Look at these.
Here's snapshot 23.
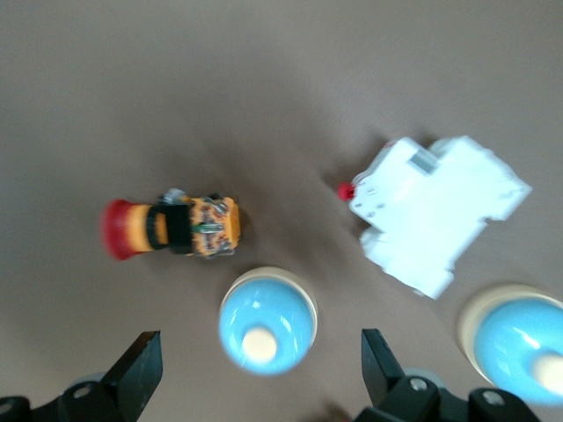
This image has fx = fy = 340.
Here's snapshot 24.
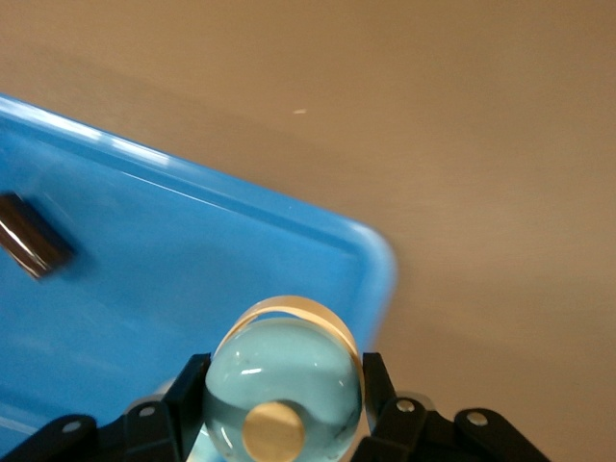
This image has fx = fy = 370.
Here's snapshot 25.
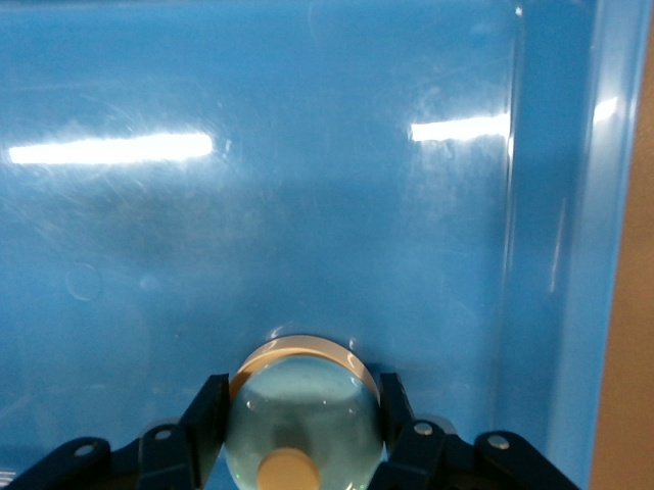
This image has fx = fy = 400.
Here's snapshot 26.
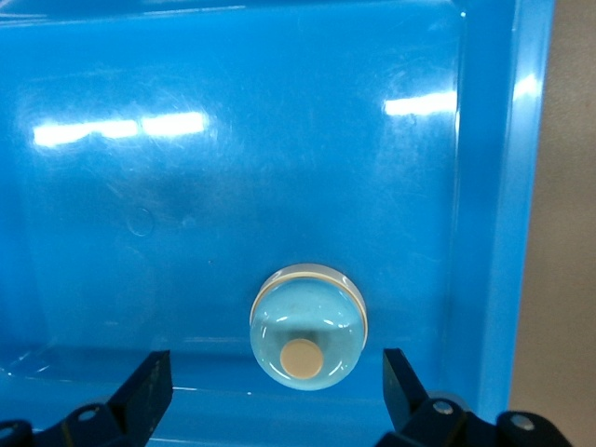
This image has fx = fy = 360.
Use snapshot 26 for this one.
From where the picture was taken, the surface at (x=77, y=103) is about 19.4 cm away.
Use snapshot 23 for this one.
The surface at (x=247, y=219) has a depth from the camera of 22.1 cm.
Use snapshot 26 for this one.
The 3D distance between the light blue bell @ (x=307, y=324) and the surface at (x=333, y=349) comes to 1.7 cm.
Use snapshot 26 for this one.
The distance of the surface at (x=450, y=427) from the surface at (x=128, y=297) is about 18.9 cm.
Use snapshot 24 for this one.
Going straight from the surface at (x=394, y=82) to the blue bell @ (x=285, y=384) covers 22.7 cm.
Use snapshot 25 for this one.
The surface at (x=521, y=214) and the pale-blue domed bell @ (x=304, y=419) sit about 10.4 cm from each other.
